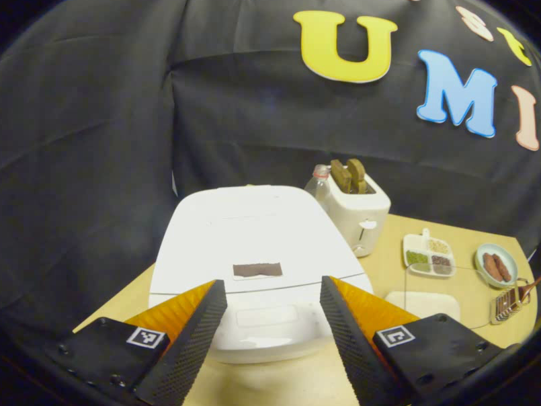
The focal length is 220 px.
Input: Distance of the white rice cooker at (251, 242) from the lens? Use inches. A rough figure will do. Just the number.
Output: 10
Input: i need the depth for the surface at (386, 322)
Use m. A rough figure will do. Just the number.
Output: 0.08
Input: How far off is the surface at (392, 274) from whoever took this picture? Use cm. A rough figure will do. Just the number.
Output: 43
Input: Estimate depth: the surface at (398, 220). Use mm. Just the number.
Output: 627
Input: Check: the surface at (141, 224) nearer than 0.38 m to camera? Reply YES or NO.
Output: NO
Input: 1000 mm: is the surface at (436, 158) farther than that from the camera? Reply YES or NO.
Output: NO
